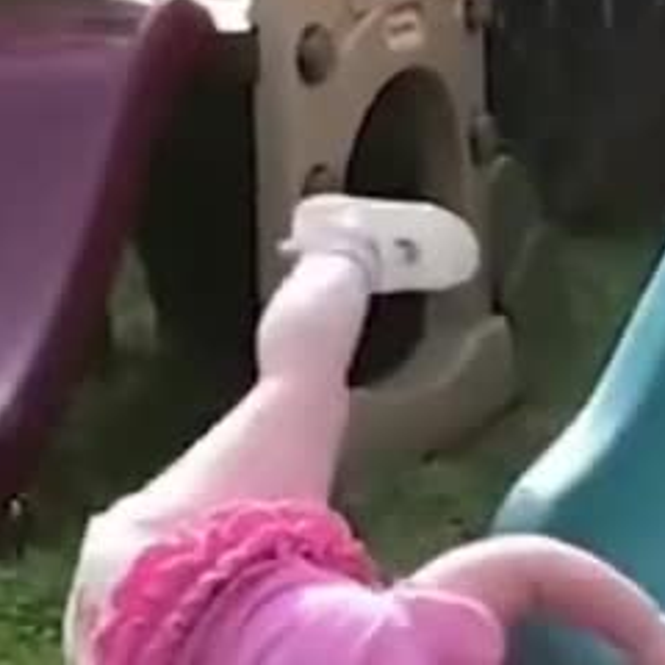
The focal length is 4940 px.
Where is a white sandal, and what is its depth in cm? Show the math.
Pixel: (389, 239)
Endpoints: (292, 220), (477, 261)
Size in pixels = √((477 - 292)² + (261 - 220)²) = 189 px
Physical size ≈ 13.0 cm
Depth = focal length × physical size / size in pixels = 4940 × 13.0 / 189 = 339.8 cm
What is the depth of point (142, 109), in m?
4.108
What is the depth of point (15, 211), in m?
4.087
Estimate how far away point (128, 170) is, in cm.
407.4
